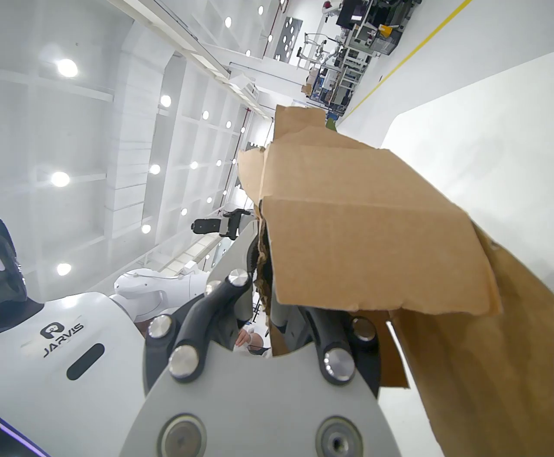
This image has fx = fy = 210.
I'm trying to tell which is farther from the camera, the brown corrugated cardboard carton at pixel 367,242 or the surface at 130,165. The surface at 130,165.
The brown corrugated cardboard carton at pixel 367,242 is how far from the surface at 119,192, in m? 4.716 m.
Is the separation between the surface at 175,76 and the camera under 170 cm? No.
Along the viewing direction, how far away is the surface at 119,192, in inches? 148.4 in.
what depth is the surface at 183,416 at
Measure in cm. 4.6 cm.
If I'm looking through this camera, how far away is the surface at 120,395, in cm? 32.6 cm.
